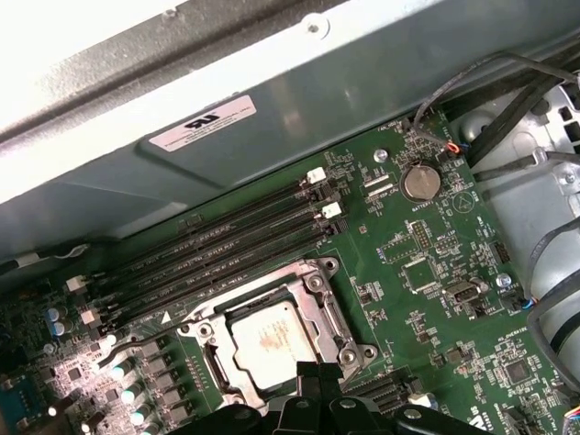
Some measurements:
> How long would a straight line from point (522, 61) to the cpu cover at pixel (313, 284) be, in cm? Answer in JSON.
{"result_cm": 15.7}
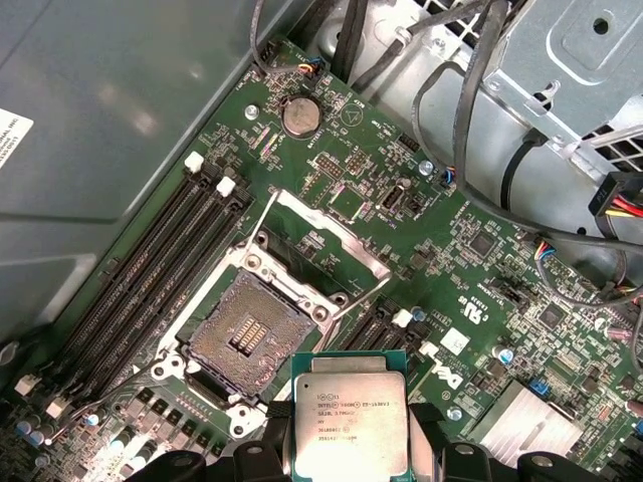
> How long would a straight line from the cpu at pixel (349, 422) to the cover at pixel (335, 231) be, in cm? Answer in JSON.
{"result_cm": 10.8}
